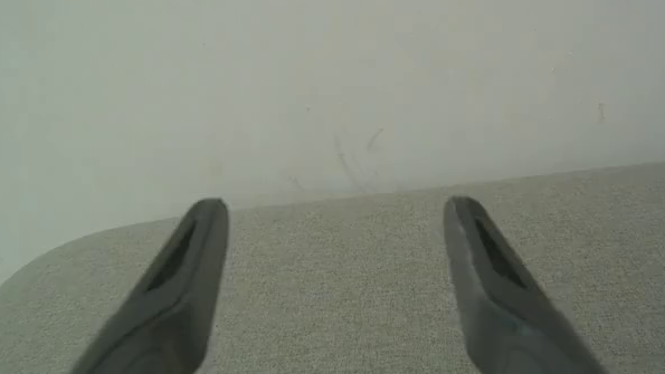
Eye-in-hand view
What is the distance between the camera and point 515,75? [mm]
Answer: Its depth is about 517 millimetres.
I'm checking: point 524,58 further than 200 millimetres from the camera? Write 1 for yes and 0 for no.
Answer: 1
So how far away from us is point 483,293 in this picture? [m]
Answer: That's 0.083 metres.
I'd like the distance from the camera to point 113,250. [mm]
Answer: 478 millimetres.
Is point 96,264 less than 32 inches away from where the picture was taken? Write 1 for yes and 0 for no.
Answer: 1
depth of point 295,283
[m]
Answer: 0.367 metres from the camera.
